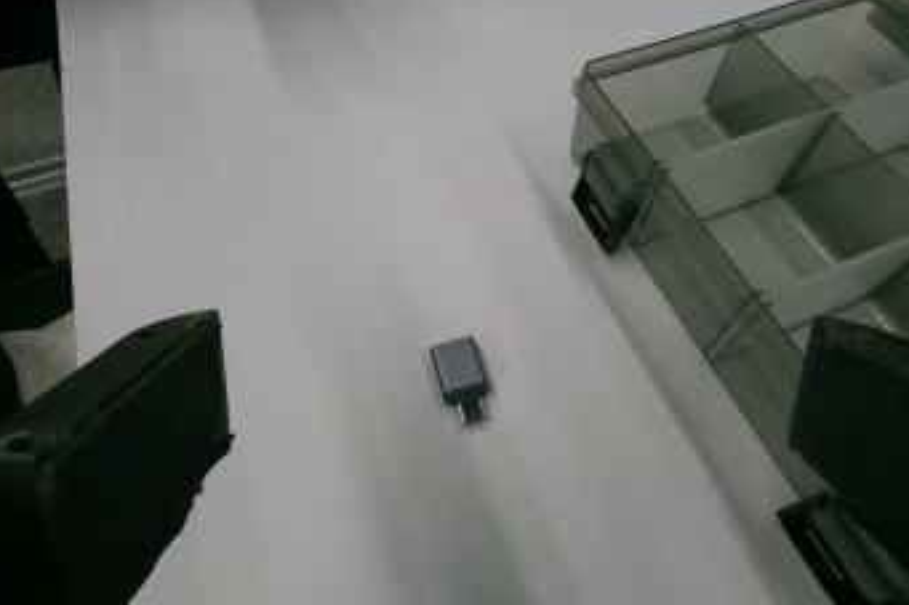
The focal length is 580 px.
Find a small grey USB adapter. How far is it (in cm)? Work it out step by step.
Position in the image: (459, 369)
Endpoints: (453, 343), (475, 422)
Apparent size = sqrt((475 - 453)^2 + (422 - 343)^2) = 82 px
True size: about 2.5 cm
Depth = focal length * true size / apparent size = 580 * 2.5 / 82 = 17.7 cm
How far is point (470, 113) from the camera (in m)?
0.244
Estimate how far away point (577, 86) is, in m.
0.197
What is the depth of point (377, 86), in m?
0.254
